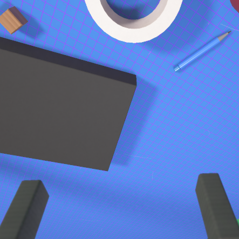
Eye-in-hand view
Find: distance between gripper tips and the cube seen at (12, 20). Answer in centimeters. approximately 26.7 centimeters
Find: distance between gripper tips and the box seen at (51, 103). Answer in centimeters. approximately 25.1 centimeters
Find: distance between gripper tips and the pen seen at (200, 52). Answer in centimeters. approximately 26.3 centimeters
